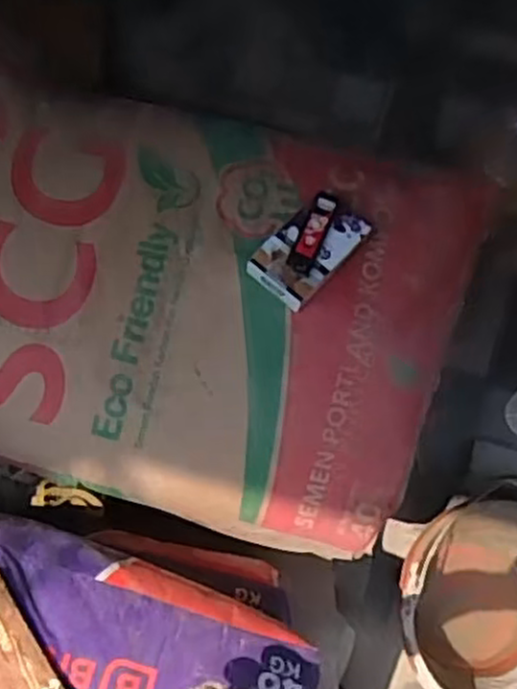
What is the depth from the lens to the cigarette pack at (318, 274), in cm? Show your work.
Opposite edges: (350, 210), (272, 294)
Actual size across the view ≈ 9.6 cm
Apparent size = √((350 − 272)² + (294 − 210)²) = 115 px
Focal length ≈ 750 px
Distance from the camera = focal length × actual size ÷ apparent size = 750 × 9.6 ÷ 115 = 62.6 cm
